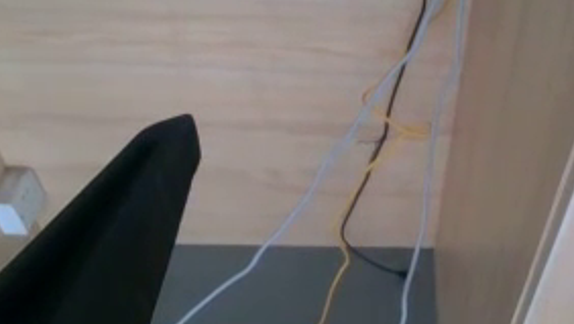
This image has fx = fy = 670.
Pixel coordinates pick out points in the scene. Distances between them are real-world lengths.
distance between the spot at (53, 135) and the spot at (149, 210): 1117 mm
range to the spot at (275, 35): 975 mm
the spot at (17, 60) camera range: 1077 mm
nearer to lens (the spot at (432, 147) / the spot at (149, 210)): the spot at (149, 210)
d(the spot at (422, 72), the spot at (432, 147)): 155 mm
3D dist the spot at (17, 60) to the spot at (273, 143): 383 mm
